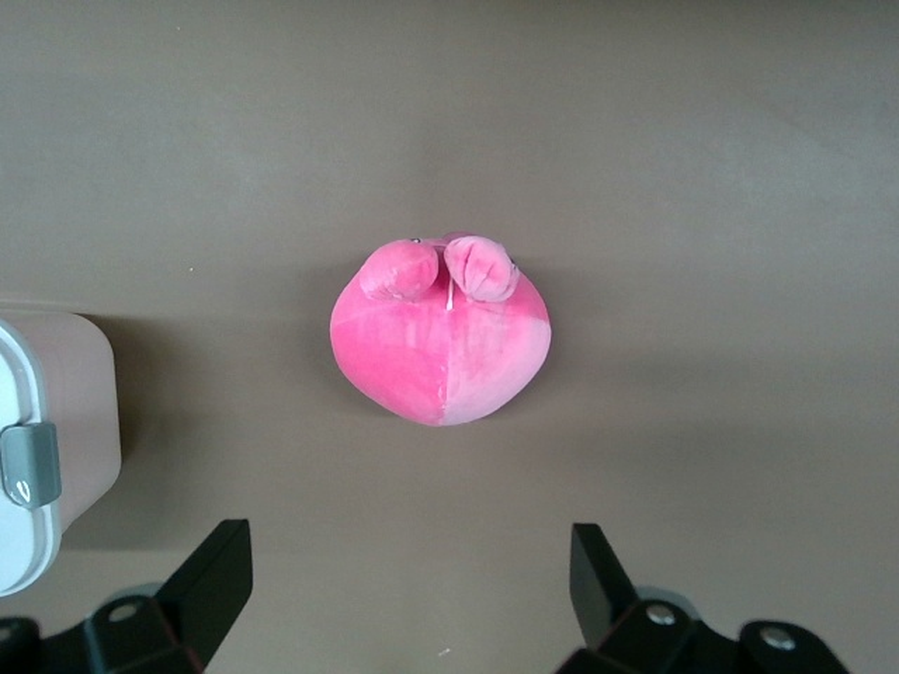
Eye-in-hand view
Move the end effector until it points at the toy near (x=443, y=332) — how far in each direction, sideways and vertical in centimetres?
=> Right 0.6 cm / up 3.7 cm
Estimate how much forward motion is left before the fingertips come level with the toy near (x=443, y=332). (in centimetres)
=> 24.8 cm
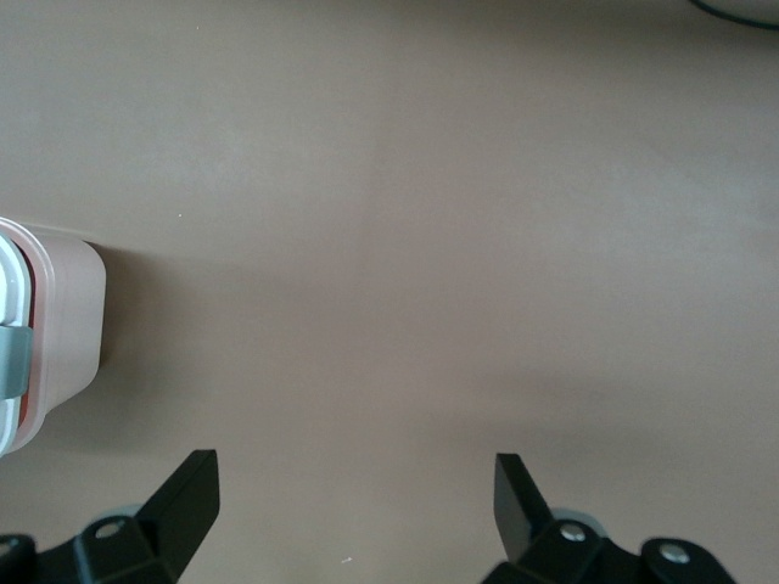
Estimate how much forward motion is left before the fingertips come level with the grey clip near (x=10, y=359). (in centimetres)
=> 26.8 cm
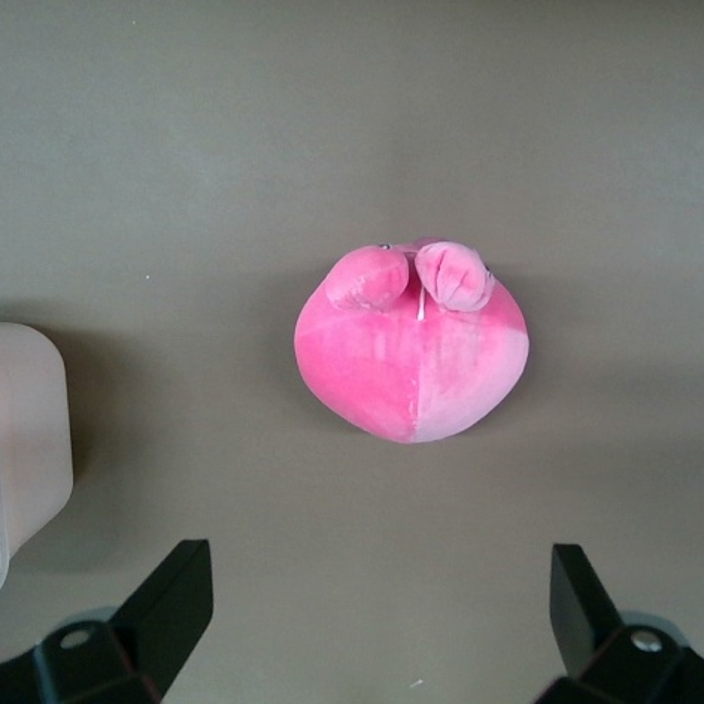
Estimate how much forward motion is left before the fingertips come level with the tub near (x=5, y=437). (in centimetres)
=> 26.9 cm
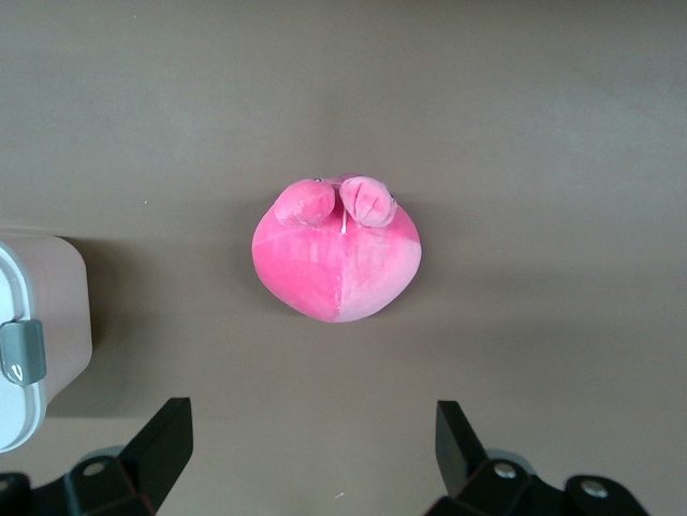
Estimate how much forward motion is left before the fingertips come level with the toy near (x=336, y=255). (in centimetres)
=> 24.8 cm
